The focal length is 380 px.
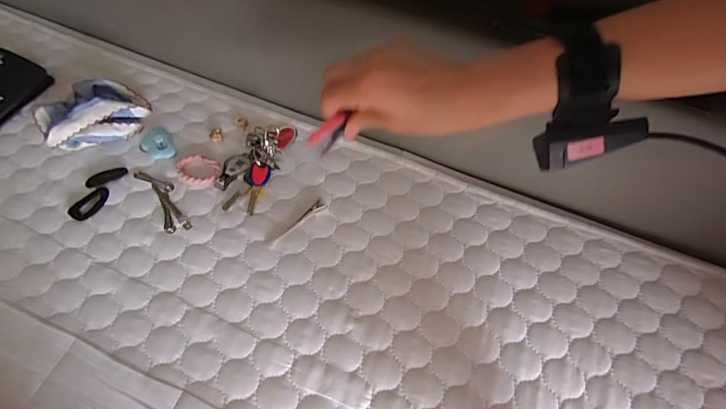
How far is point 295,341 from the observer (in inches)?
15.96

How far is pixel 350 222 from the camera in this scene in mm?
475

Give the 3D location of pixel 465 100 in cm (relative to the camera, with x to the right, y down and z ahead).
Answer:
(7.4, -7.5, 27.5)

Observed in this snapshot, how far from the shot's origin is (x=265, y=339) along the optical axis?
1.332 ft

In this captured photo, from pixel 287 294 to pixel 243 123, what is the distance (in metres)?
0.255

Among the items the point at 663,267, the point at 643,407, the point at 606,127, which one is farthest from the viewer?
the point at 663,267

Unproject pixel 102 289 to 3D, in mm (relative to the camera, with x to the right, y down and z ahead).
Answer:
(-292, 96, 429)

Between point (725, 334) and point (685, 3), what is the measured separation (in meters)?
0.365

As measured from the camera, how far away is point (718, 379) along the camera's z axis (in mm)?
388

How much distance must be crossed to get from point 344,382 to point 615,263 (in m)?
0.340

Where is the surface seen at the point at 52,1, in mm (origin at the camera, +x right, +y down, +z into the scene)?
(-506, -331, 623)

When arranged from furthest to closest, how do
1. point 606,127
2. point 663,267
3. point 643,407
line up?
point 663,267
point 643,407
point 606,127

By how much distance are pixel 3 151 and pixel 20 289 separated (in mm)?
211

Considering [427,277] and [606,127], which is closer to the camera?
[606,127]

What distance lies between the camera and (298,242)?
0.460 m

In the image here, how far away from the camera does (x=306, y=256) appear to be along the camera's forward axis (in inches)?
17.78

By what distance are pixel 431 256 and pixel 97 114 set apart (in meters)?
0.452

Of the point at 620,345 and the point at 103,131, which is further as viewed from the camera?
the point at 103,131

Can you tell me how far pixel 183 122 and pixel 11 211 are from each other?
22.9 centimetres

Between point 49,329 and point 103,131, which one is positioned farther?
point 103,131

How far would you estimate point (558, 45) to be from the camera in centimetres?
25.7

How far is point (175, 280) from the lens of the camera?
43.6 cm

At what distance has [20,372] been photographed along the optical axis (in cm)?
38.4
